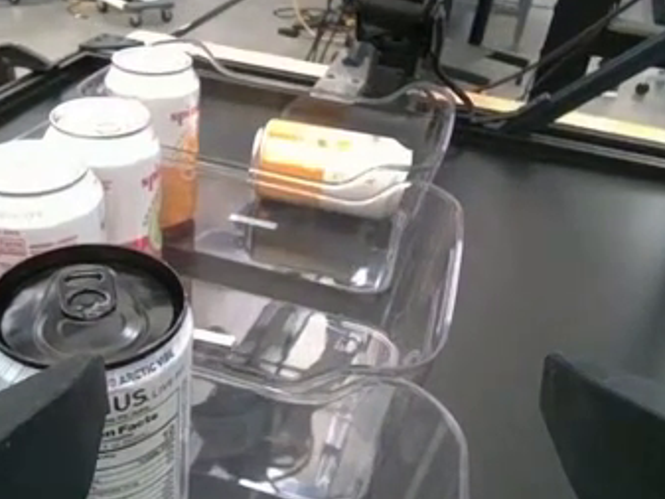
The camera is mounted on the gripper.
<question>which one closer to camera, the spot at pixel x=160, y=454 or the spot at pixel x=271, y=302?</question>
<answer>The spot at pixel x=160, y=454.</answer>
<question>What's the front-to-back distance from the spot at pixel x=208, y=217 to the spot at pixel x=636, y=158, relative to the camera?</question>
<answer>0.214 meters.</answer>
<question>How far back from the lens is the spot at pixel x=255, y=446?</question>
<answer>0.321 meters.</answer>
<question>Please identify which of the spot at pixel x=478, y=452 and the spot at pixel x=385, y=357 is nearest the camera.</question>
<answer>The spot at pixel x=478, y=452.</answer>
